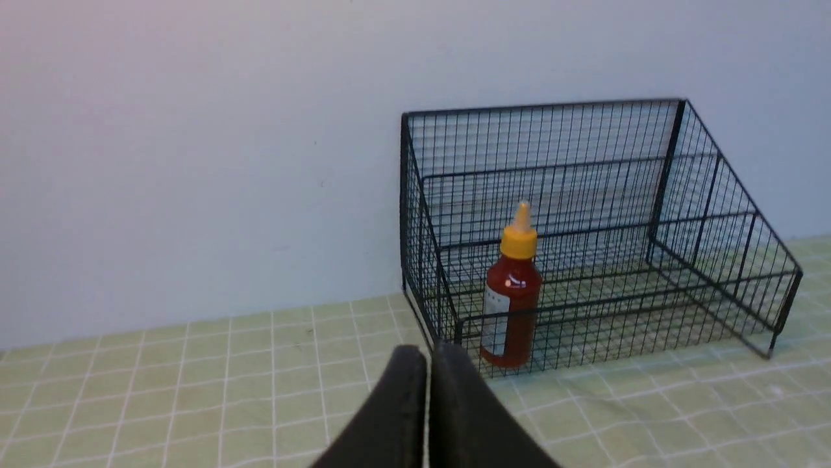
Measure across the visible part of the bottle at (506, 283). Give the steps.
Physical span: about 4.9 cm
Endpoints: (486, 280), (540, 288)
Span in the image = sqrt((540 - 486)^2 + (288 - 280)^2) = 55 px
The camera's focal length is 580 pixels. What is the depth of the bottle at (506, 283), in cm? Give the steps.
Distance = focal length * physical span / span in the image = 580 * 4.9 / 55 = 51.7 cm
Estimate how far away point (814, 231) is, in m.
0.893
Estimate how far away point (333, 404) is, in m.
0.576
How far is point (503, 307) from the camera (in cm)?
53.3
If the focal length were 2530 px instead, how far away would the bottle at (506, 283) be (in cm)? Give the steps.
Distance = focal length * physical span / span in the image = 2530 * 4.9 / 55 = 225.4 cm
